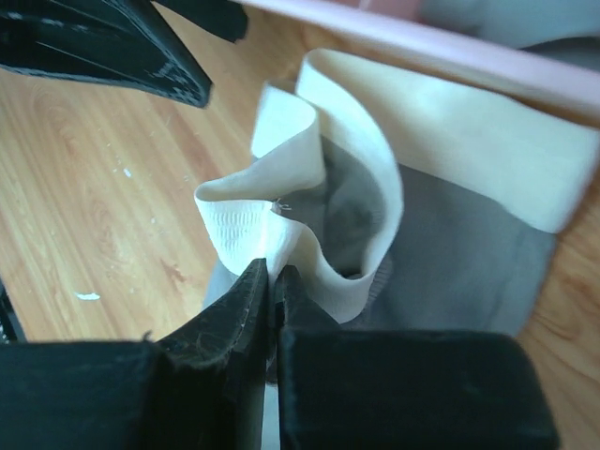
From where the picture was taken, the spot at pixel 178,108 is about 233 millimetres away.
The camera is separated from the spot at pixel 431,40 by 80 millimetres.
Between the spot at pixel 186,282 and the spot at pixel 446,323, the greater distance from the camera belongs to the spot at pixel 186,282.
